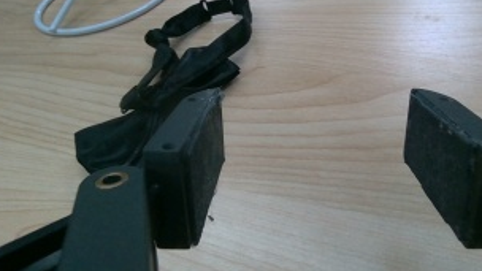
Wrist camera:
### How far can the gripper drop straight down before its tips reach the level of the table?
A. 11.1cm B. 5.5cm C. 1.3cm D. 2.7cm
B. 5.5cm

